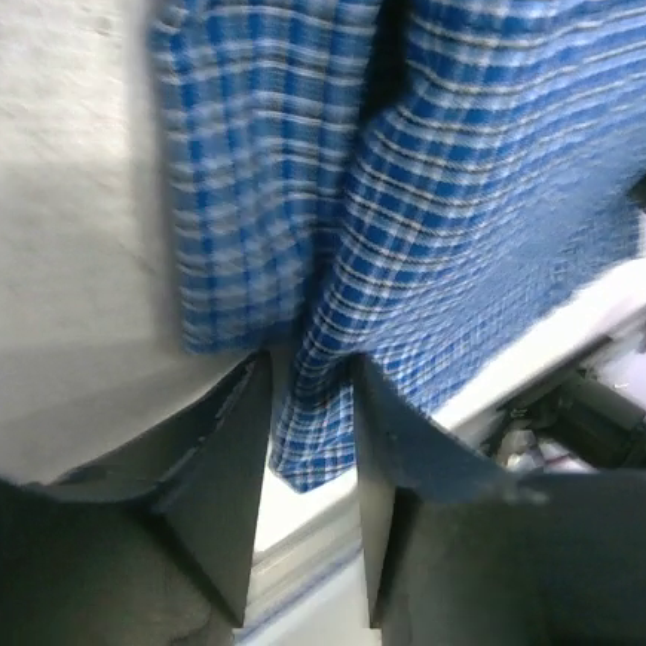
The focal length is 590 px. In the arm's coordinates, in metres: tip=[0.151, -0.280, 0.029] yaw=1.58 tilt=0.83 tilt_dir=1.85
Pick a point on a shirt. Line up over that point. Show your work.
Shirt: pixel (484, 156)
Where the gripper would land: (312, 363)
Offset right in the picture ≈ 0.028 m
Offset up in the picture ≈ 0.056 m
Picture right, in the arm's axes = (cos(yaw), sin(yaw)) = (cos(1.58), sin(1.58)) = (-0.009, 1.000)
Picture up, in the arm's axes = (-sin(yaw), cos(yaw)) = (-1.000, -0.009)
Move = offset right * picture right + offset up * picture up = 0.028 * (-0.009, 1.000) + 0.056 * (-1.000, -0.009) = (-0.056, 0.027) m
Target = tip + move = (0.151, -0.280) + (-0.056, 0.027) = (0.095, -0.253) m
Length of the move = sqrt((-0.056)^2 + 0.027^2) = 0.062 m
Already lined up (within 0.02 m)? 0.062 >= 0.02, so no
